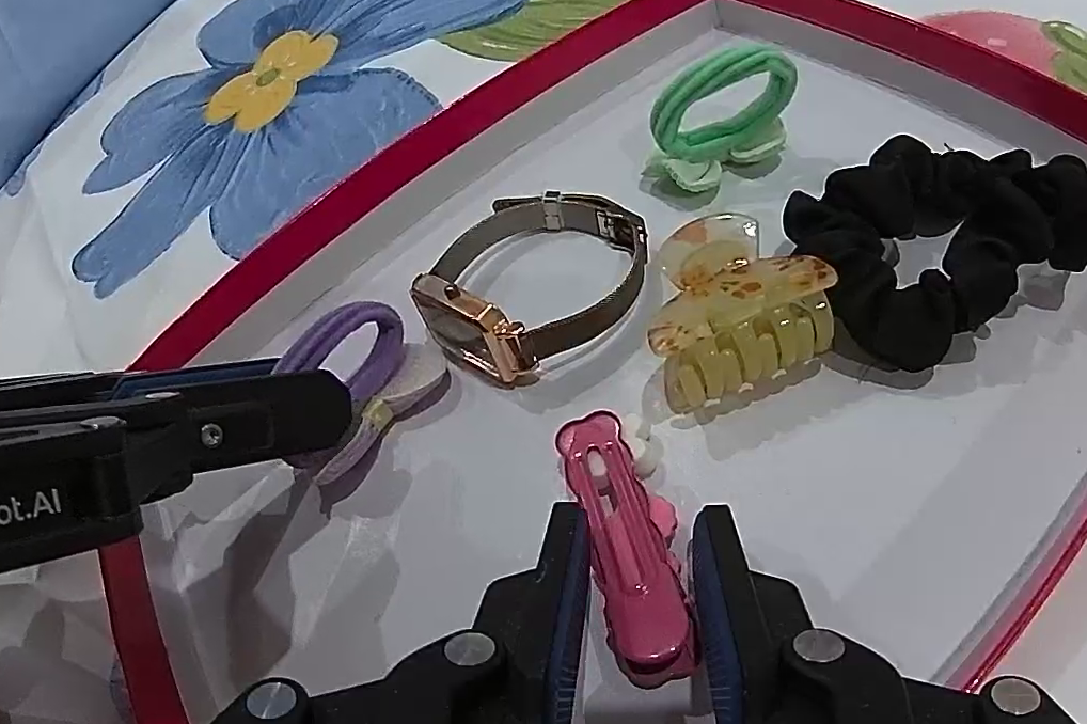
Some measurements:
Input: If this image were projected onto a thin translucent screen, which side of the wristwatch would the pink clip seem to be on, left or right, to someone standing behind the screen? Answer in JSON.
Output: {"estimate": "left"}
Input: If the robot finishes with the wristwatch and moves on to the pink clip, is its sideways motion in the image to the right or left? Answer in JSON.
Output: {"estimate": "right"}
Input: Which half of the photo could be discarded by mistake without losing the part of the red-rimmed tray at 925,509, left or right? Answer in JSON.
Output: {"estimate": "left"}
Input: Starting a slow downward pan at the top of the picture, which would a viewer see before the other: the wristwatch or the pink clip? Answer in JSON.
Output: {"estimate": "the wristwatch"}
